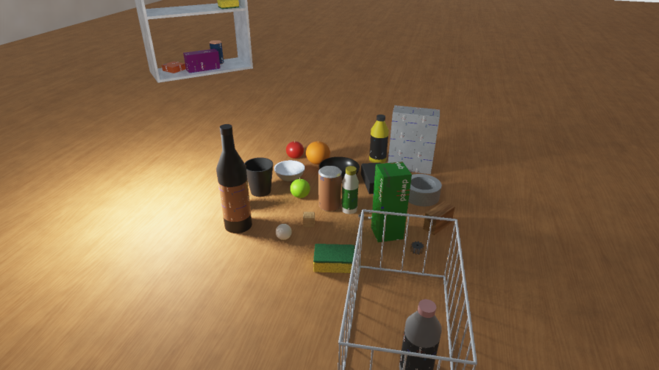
Estimate how far from the lens the box seen at 390,200 is. [centimeters] Answer: The distance between the lens and the box seen at 390,200 is 108.8 centimetres.
How far off is the bottle seen at 233,185 from whoever took this picture (centimeters)? Answer: The camera is separated from the bottle seen at 233,185 by 110.1 centimetres.
Checking: how far is the block seen at 439,211 from my camera right now (centimeters)? Answer: The block seen at 439,211 is at a depth of 118.3 centimetres.
Camera-to-cup seen at 259,178 range (centimeters)? Answer: The camera sees the cup seen at 259,178 at a depth of 129.0 centimetres.
Is the spot at pixel 424,51 at less than 200 centimetres from the camera? Yes or no? Answer: No
From the camera, how far is the spot at pixel 346,225 (centimeters)? Answer: The estimated depth of the spot at pixel 346,225 from the camera is 121.7 centimetres.
